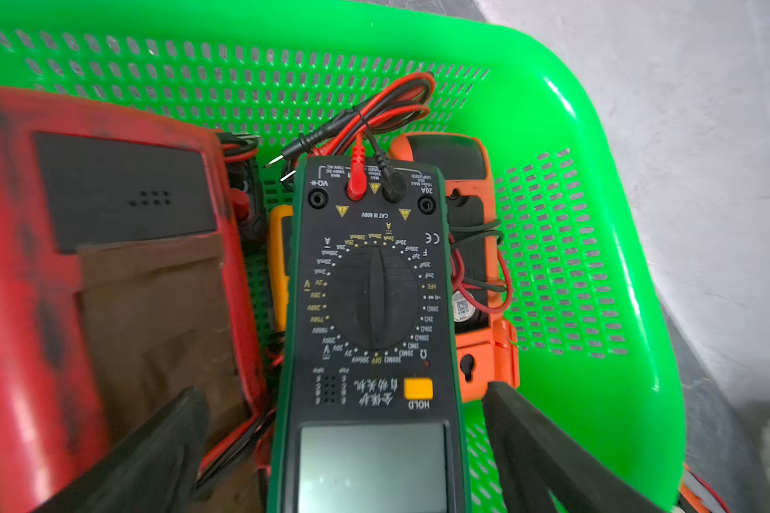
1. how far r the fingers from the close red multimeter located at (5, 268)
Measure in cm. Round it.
10 centimeters
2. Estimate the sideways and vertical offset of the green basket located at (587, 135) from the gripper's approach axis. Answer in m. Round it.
0.16 meters right and 0.06 meters up
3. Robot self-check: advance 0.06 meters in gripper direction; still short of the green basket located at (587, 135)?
Yes
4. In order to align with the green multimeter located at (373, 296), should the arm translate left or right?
Right
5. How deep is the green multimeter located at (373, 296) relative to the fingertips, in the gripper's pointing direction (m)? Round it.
0.05 meters
